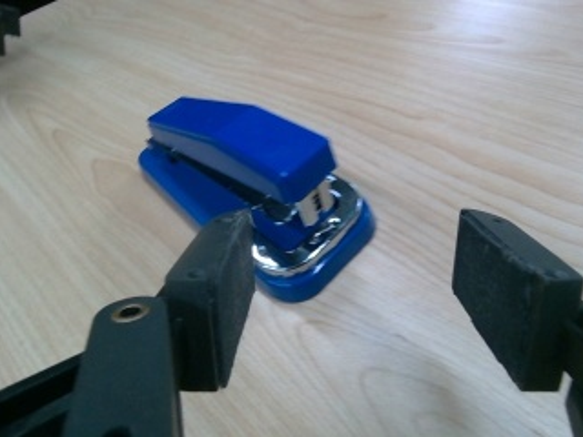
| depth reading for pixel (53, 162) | 259 mm |
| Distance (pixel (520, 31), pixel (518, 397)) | 235 mm |
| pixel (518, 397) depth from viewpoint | 118 mm |
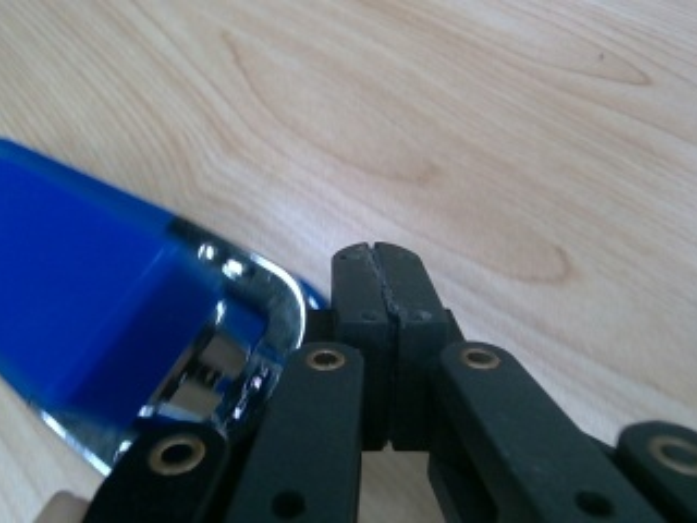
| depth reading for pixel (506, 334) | 107 mm |
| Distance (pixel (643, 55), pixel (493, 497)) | 137 mm |
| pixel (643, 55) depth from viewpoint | 138 mm |
